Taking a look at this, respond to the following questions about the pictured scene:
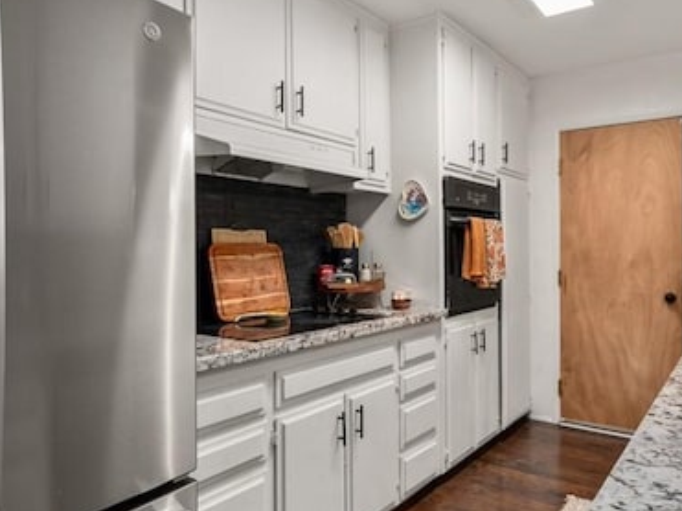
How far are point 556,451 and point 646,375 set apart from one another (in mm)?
755

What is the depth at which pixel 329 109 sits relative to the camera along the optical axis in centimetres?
239

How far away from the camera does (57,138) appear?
103 centimetres

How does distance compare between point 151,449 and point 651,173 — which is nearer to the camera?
point 151,449

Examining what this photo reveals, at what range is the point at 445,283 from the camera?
8.59 ft

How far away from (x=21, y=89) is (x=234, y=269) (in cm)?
137

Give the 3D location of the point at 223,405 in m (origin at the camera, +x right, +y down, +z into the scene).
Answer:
(-0.33, 0.43, 1.57)

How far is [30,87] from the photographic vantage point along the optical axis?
1.00 metres

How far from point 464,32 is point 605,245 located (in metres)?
1.63

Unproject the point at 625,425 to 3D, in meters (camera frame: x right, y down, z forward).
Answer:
(1.83, 1.09, 3.17)

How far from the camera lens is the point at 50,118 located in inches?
40.3

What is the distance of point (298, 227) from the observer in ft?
8.71

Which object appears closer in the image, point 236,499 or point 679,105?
point 236,499

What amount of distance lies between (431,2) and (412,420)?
6.53 feet

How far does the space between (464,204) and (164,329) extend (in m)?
1.91

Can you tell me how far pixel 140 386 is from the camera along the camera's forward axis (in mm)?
1153

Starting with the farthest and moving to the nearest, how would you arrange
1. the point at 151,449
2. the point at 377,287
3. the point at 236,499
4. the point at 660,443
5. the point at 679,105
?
the point at 679,105, the point at 377,287, the point at 236,499, the point at 151,449, the point at 660,443

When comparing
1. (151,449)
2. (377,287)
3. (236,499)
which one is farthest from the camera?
(377,287)

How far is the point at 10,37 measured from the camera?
0.97m

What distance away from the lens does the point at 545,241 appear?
11.5 ft

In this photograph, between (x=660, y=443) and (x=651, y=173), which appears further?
(x=651, y=173)

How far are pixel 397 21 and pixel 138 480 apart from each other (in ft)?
7.92

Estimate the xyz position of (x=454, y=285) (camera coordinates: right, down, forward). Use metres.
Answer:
(0.61, 0.16, 2.68)
